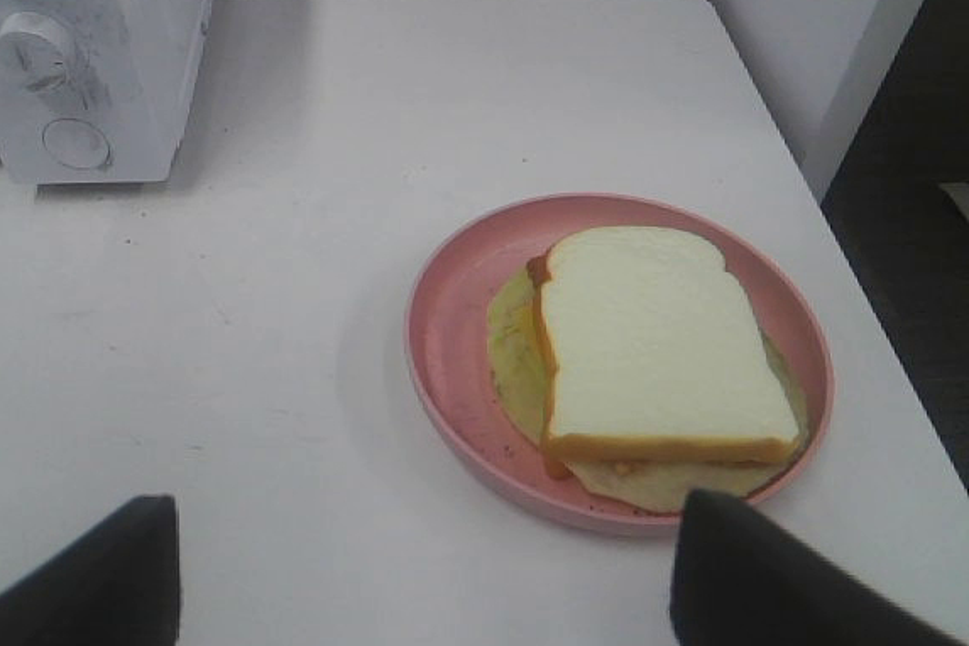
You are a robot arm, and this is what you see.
The sandwich located at (655, 350) - right of the hand or not? Reply YES or NO.
YES.
For this frame, decide whether the end effector is aligned with the round pink plate located at (454, 340) to within 4.2 centimeters. Reply YES or NO.
NO.
Depth to the round pink plate located at (454, 340), please. (Unit: cm)
43.8 centimeters.
